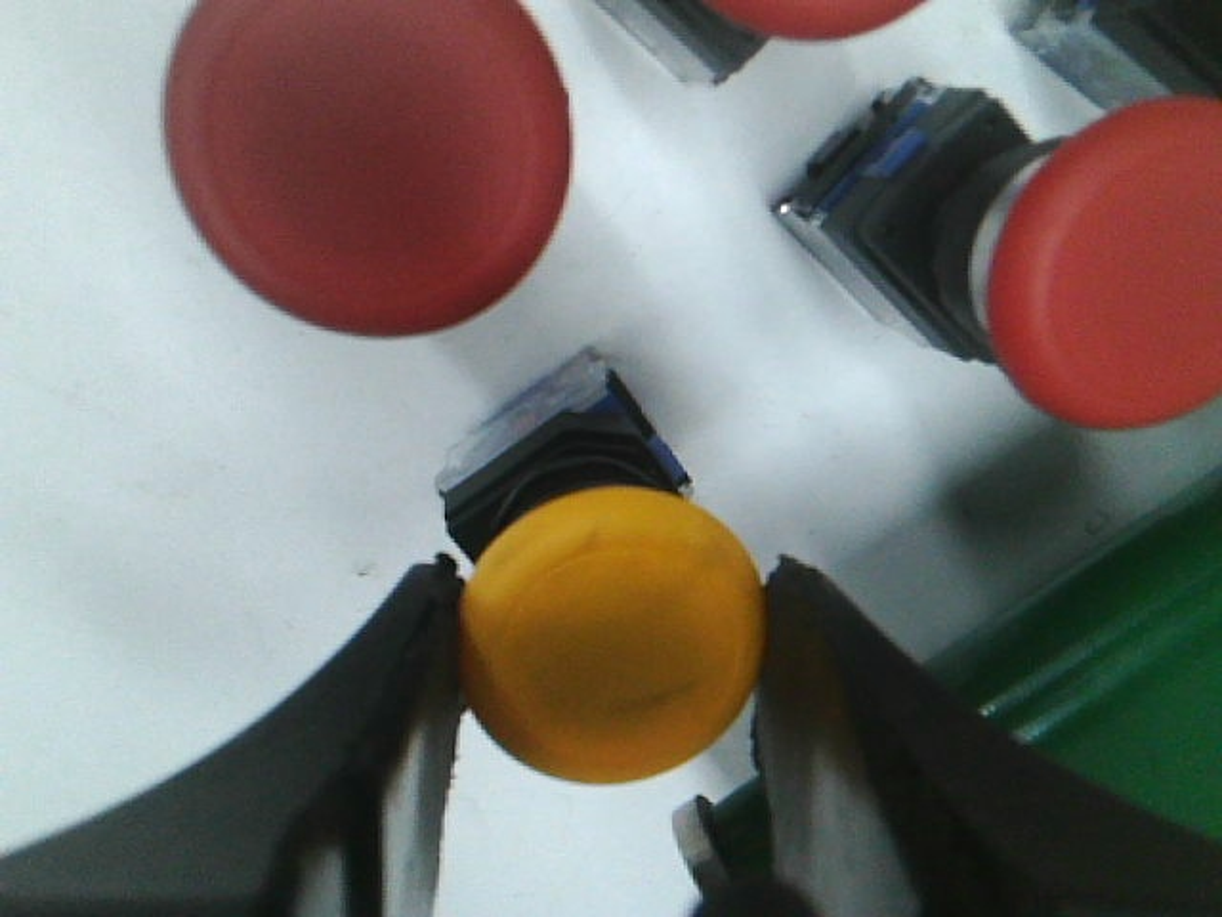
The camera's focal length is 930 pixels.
Rotate the picture 90 degrees anticlockwise: which edge, bottom or top, is the red button at (371, 148) now closer to?
Answer: bottom
If the arm is centered on the yellow button at (613, 610) and needs to be centered on the red button at (371, 148), does it move left or right in the camera view?
Answer: left
